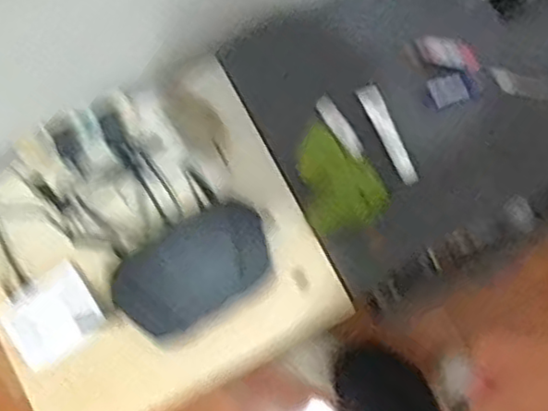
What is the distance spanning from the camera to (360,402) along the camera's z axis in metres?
1.22

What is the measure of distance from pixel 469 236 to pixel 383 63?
0.30 meters

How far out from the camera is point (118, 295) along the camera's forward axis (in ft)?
3.10

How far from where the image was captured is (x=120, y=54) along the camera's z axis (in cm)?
104.9

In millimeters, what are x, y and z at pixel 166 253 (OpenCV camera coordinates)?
(-147, 66, 965)

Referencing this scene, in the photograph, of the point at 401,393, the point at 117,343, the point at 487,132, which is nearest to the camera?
the point at 117,343

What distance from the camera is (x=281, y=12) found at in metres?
1.02

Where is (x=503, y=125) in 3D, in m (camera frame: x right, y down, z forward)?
(0.337, -0.118, 1.023)

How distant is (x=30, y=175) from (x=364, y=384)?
0.66 meters

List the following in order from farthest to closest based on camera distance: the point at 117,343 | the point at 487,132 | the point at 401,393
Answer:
the point at 401,393 → the point at 487,132 → the point at 117,343

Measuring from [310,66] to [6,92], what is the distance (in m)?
0.44

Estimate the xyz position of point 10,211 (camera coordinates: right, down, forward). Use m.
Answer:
(-0.359, 0.008, 0.959)

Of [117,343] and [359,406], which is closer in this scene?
[117,343]

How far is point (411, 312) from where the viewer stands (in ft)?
3.83

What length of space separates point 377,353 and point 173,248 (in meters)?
0.47

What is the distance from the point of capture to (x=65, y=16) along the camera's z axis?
3.348ft

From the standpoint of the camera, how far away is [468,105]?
3.317 ft

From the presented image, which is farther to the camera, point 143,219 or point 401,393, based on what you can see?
point 401,393

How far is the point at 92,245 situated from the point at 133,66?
0.961ft

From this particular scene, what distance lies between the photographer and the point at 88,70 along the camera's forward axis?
3.440 feet

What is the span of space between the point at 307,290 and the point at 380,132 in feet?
0.80

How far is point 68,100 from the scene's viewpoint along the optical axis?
1049mm
